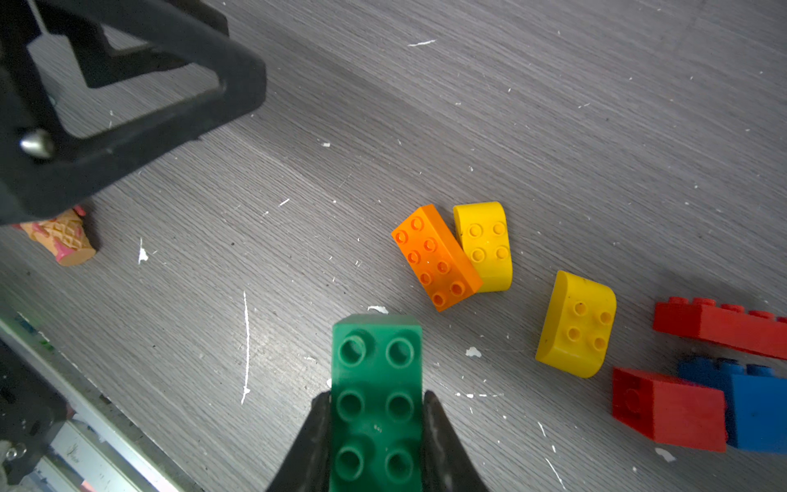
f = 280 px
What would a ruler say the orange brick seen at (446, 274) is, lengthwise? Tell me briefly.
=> Best guess, 2.4 in.
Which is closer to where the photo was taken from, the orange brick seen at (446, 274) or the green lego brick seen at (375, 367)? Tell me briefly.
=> the green lego brick
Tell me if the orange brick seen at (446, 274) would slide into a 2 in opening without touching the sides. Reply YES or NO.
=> YES.
